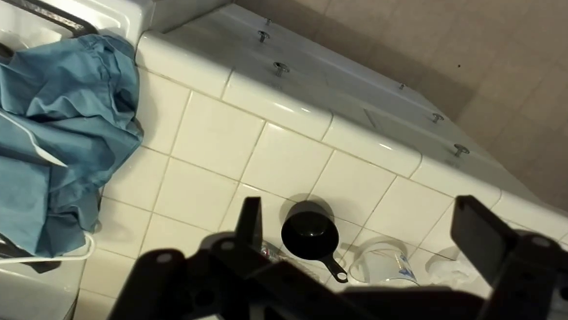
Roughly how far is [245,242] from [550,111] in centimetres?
191.6

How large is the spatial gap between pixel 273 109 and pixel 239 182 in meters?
0.131

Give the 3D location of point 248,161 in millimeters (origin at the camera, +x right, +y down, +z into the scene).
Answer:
(-54, 2, 544)

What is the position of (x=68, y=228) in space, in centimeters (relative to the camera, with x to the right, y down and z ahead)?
(-32.6, 10.4, 54.7)

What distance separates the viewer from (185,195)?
573 mm

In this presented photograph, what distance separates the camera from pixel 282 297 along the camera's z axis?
0.277 feet

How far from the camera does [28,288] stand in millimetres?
672

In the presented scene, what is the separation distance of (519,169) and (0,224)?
196.5 cm

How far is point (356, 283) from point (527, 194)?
0.334 m

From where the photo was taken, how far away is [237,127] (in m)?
0.520

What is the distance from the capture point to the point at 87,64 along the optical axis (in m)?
0.474

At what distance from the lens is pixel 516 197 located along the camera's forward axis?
573 millimetres

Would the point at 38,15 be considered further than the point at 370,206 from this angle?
No

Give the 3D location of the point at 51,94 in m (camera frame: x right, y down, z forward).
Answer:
(-0.291, -0.082, 0.456)

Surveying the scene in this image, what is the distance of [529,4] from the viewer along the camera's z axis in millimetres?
1377

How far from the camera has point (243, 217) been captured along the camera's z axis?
13.7 centimetres

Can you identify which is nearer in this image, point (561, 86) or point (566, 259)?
point (566, 259)

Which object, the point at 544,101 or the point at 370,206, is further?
the point at 544,101

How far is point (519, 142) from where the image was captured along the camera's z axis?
1.655m

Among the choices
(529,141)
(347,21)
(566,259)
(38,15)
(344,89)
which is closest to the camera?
(566,259)

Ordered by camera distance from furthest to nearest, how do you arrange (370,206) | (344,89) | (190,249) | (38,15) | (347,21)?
(347,21) > (344,89) > (190,249) > (370,206) > (38,15)

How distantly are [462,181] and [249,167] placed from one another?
335 millimetres

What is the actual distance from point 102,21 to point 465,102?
59.62 inches
